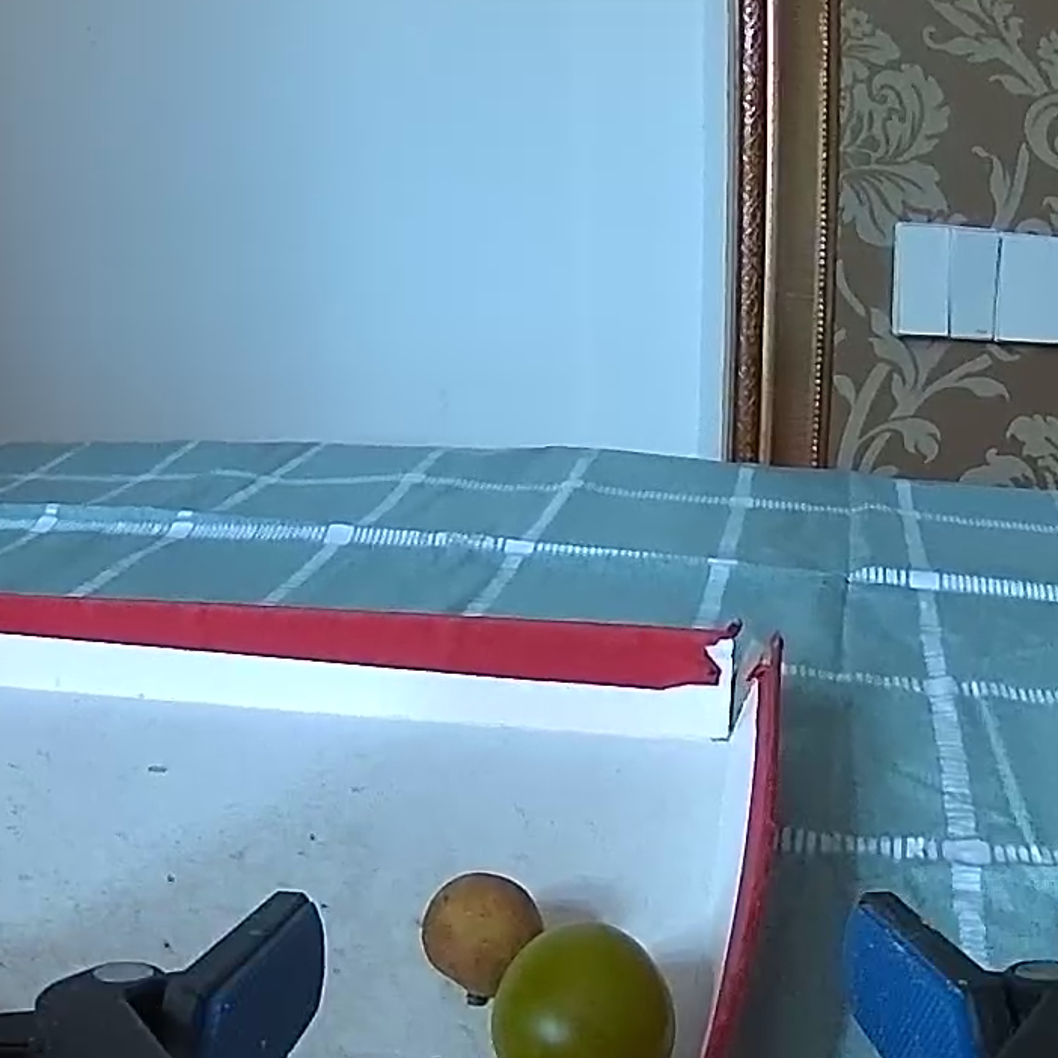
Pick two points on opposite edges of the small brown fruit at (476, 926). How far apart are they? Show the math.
True size ≈ 2.5 cm
Edge pixels: (441, 973), (512, 881)
Apparent size = √((512 − 441)² + (973 − 881)²) = 116 px
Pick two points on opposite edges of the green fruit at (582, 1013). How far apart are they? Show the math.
True size ≈ 3.3 cm
Edge pixels: (492, 1013), (672, 1013)
Apparent size = 672 − 492 = 180 px
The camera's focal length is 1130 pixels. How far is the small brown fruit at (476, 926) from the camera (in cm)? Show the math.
Depth = focal length × true size / apparent size = 1130 × 2.5 / 116 = 24.4 cm
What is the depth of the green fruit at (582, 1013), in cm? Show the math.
Depth = focal length × true size / apparent size = 1130 × 3.3 / 180 = 20.7 cm
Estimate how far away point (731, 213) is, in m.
0.776
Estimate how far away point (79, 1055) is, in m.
0.075
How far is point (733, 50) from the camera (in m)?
0.730
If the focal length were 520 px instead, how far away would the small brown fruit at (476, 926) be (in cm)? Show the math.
Depth = focal length × true size / apparent size = 520 × 2.5 / 116 = 11.2 cm
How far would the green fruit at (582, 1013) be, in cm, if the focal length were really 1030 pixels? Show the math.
Depth = focal length × true size / apparent size = 1030 × 3.3 / 180 = 18.9 cm
